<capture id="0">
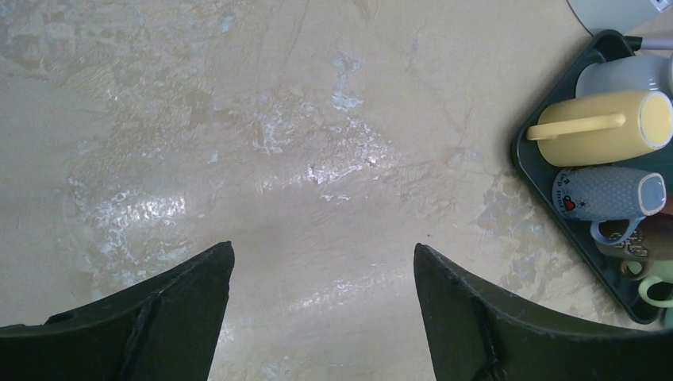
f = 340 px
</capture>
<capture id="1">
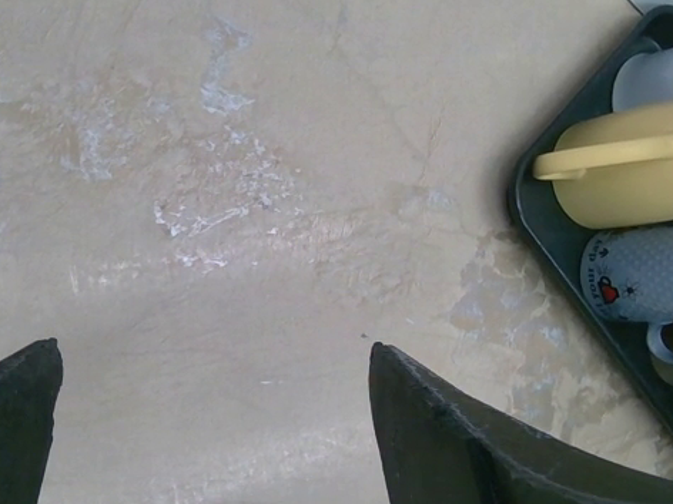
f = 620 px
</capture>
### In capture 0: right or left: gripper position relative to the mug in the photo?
left

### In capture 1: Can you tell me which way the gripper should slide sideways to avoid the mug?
left

